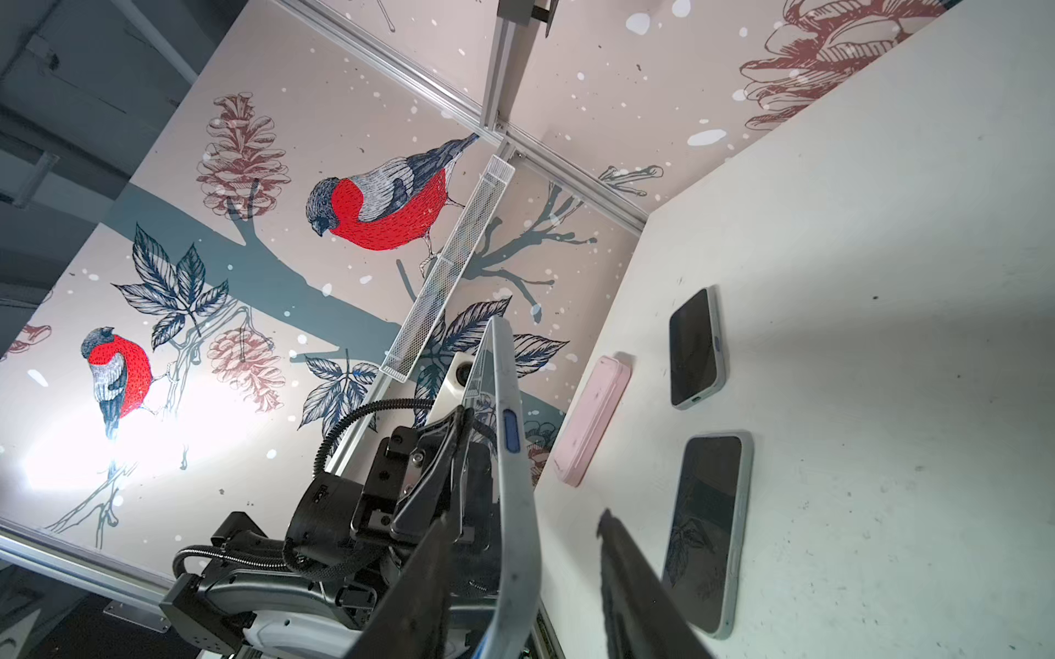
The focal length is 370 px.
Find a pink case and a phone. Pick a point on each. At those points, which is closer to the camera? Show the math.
Pink case: pixel (595, 406), depth ≈ 59.5 cm
Phone: pixel (701, 566), depth ≈ 31.3 cm
Comparison: 31.3 < 59.5
Answer: phone
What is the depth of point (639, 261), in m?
0.777
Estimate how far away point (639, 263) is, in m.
0.765
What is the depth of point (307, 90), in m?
0.770
